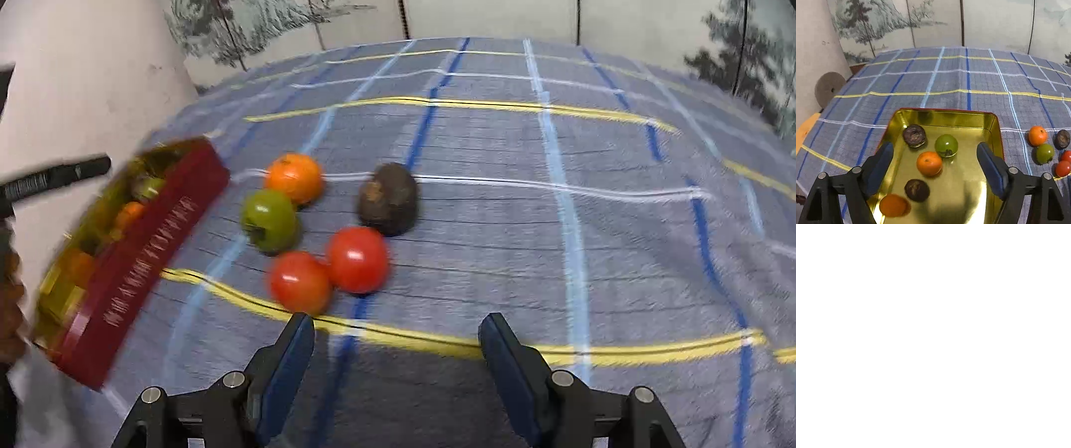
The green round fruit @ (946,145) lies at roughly one hundred ninety millimetres from the camera.
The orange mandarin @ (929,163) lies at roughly one hundred seventy-six millimetres from the camera.
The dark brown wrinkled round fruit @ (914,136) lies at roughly two hundred fifteen millimetres from the camera.
